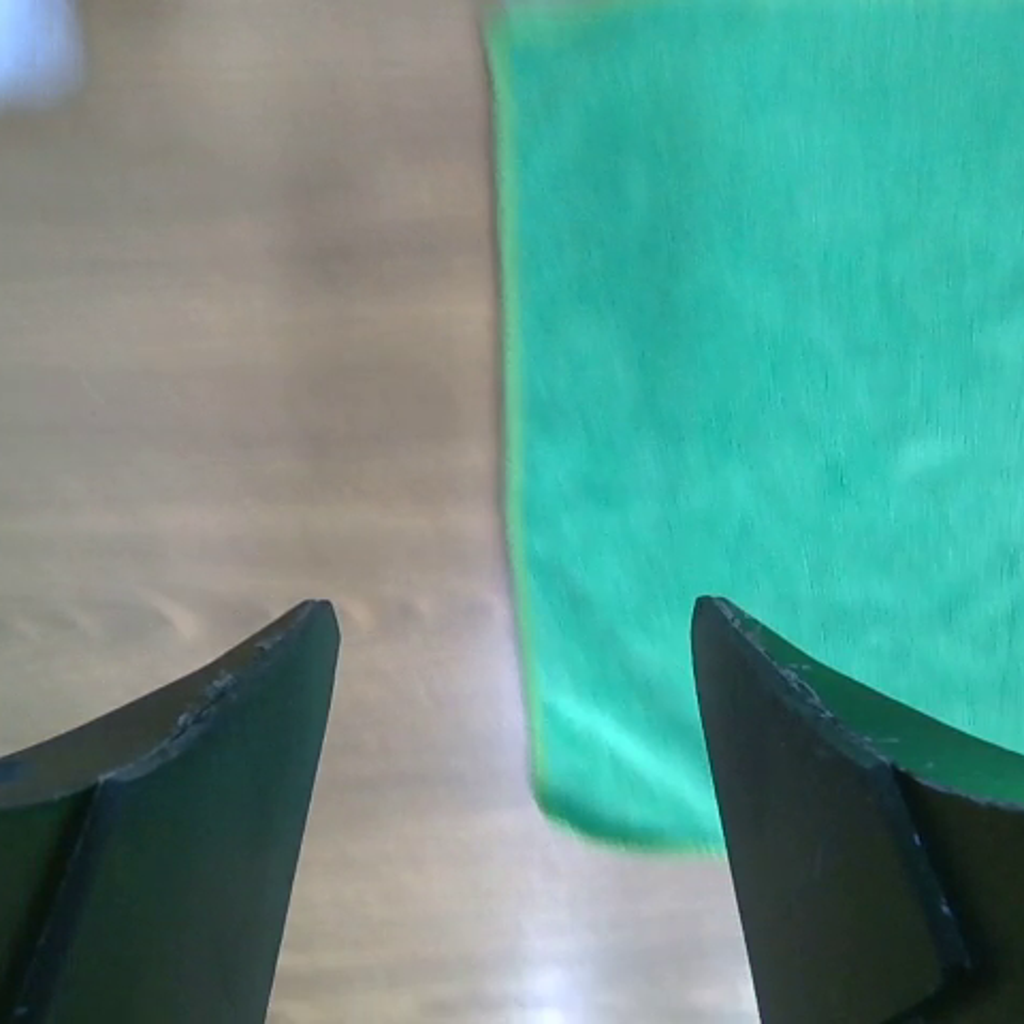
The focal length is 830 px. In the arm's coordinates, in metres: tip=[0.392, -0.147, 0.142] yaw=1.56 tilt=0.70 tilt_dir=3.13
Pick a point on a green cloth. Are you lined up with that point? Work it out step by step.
Green cloth: at (852, 261)
Spot straight below the gripper: (509, 487)
Gap right in the image ≈ 0.108 m
Gap up in the image ≈ 0.071 m
Image right, in the arm's axes = (cos(yaw), sin(yaw)) = (cos(1.56), sin(1.56)) = (0.011, 1.000)
Image up, in the arm's axes = (-sin(yaw), cos(yaw)) = (-1.000, 0.011)
Move = gap right × image right + gap up × image up = 0.108 × (0.011, 1.000) + 0.071 × (-1.000, 0.011) = (-0.070, 0.109) m
Goal = tip + move = (0.392, -0.147) + (-0.070, 0.109) = (0.322, -0.038) m
Length of the move = √((-0.070)² + 0.109²) = 0.130 m
Lined up (within 0.02 m)? 0.130 ≥ 0.02, so no
